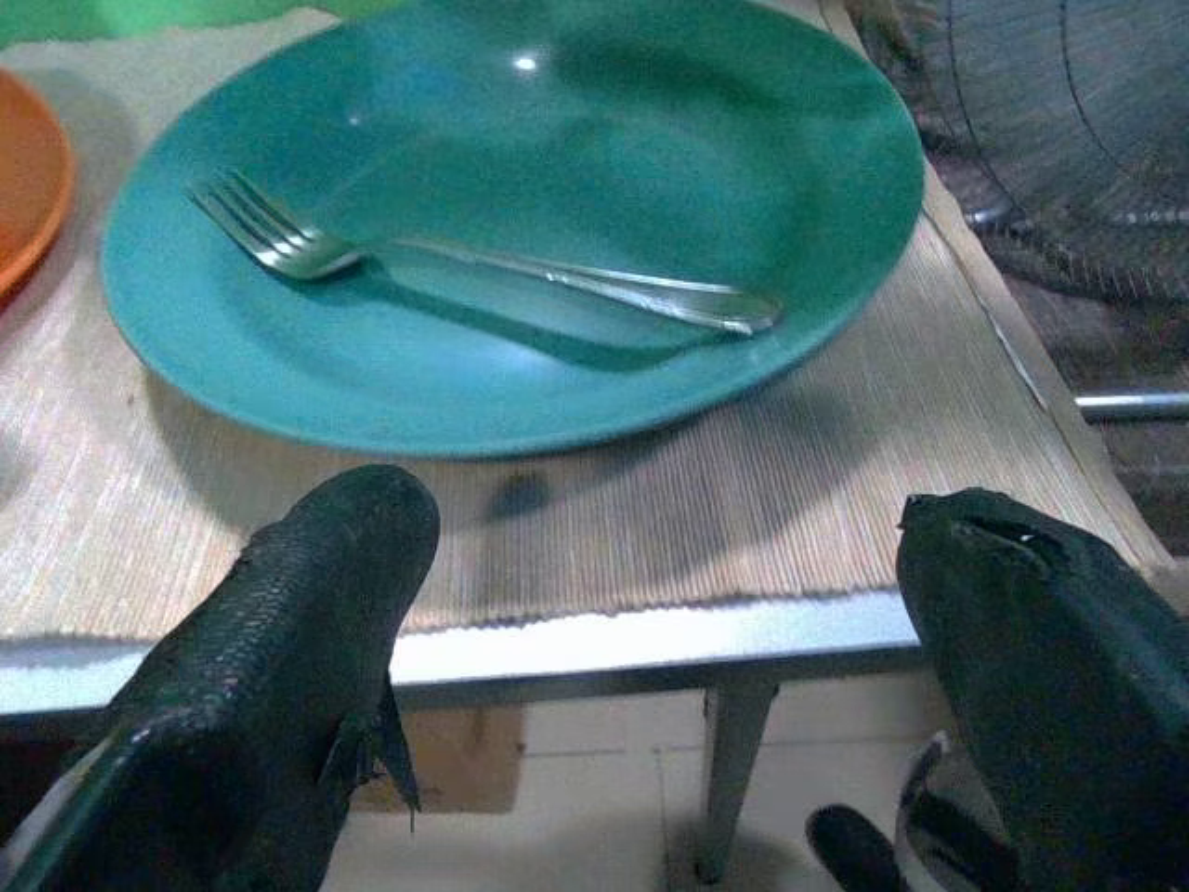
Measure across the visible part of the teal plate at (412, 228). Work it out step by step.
Actual size: about 20.7 cm
Edges: (108, 228), (911, 228)
Apparent size = 911 - 108 = 803 px
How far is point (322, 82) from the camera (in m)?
0.26
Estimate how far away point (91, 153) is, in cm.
28.5
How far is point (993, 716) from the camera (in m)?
0.08
